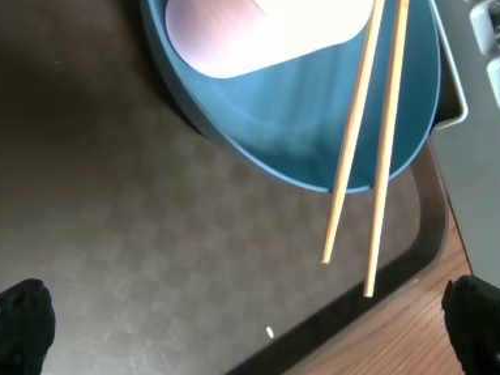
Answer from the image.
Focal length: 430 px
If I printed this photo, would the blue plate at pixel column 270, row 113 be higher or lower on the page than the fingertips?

higher

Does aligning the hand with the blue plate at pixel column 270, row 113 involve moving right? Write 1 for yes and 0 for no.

1

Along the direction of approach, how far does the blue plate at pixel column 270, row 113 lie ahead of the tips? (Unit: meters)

0.166

